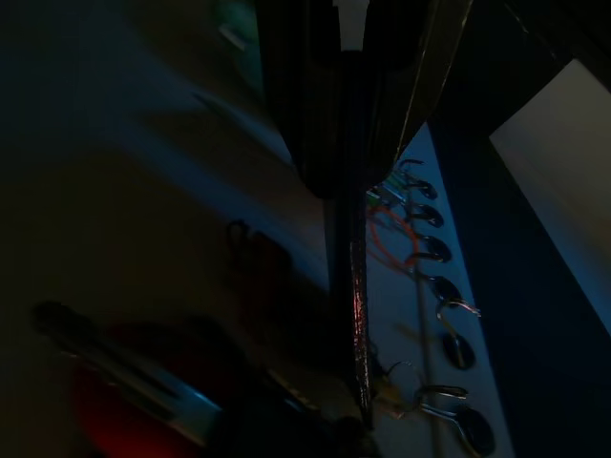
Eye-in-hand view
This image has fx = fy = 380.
The picture puts point (313, 80) at a depth of 67 mm.
Relative to point (395, 153), point (203, 116) is further back by 122 mm.
Looking through the camera, point (423, 25) is about 61 mm away.
